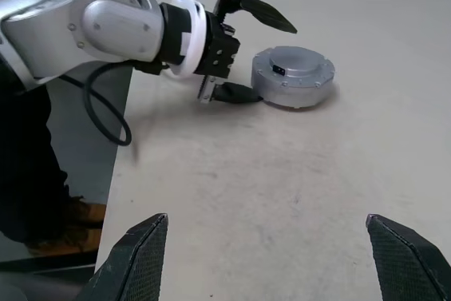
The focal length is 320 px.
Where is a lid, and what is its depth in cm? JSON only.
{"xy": [299, 62], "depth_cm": 34.5}
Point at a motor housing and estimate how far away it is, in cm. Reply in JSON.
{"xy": [293, 85], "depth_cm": 32.7}
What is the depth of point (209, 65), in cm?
29.4
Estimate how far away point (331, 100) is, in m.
0.37
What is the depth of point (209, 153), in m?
0.30
